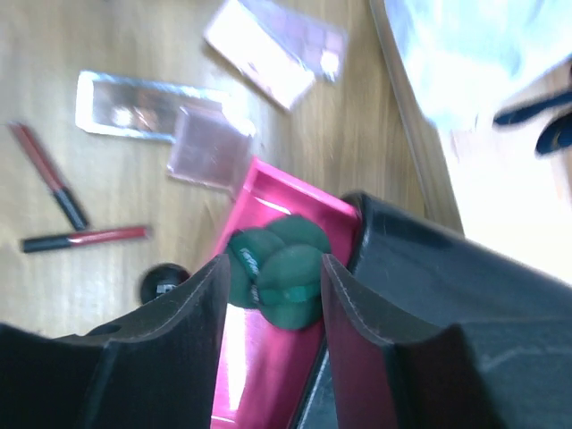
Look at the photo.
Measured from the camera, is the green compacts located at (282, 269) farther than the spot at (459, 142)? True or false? False
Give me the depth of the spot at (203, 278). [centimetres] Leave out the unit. 11.5
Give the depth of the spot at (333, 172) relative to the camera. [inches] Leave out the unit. 15.0
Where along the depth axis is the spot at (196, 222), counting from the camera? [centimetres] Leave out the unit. 34.4
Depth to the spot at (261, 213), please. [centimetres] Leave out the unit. 21.6
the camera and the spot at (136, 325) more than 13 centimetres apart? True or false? False
